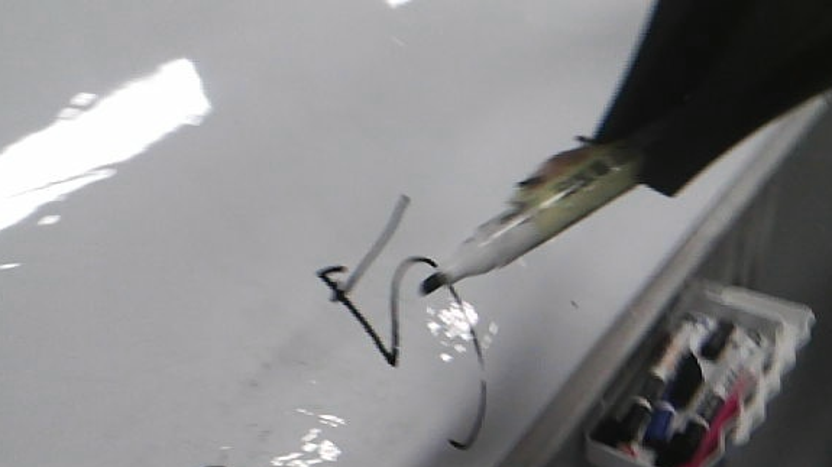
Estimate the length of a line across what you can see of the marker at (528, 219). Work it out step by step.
Actual size ≈ 1.7 cm
Edge pixels: (514, 196), (543, 242)
Size in pixels = √((543 - 514)² + (242 - 196)²) = 54 px
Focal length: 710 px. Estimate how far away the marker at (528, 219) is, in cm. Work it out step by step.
Distance from the camera = focal length × actual size / size in pixels = 710 × 1.7 / 54 = 22.4 cm
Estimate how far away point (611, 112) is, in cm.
22.6
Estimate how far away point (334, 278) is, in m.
0.32
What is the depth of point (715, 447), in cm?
50.6
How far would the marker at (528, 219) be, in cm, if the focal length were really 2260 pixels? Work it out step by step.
Distance from the camera = focal length × actual size / size in pixels = 2260 × 1.7 / 54 = 71.1 cm
